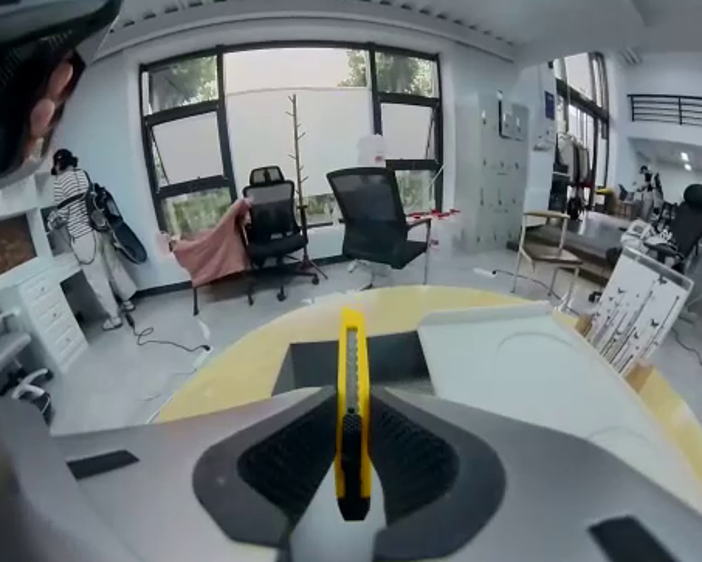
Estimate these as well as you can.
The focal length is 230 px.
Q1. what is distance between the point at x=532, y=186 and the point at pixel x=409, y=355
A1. approximately 3.52 meters

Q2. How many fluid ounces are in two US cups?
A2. Two US cups hold 16 US fluid ounces.

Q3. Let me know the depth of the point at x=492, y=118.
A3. approximately 2.03 meters

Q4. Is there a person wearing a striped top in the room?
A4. Yes, on the left.

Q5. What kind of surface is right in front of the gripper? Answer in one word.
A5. Table

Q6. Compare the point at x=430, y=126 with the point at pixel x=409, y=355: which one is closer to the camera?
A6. the point at pixel x=409, y=355

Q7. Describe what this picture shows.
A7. A gripper holds a yellow utility knife over a rounded table in a bright room with office chairs, large windows and a person standing on the left.

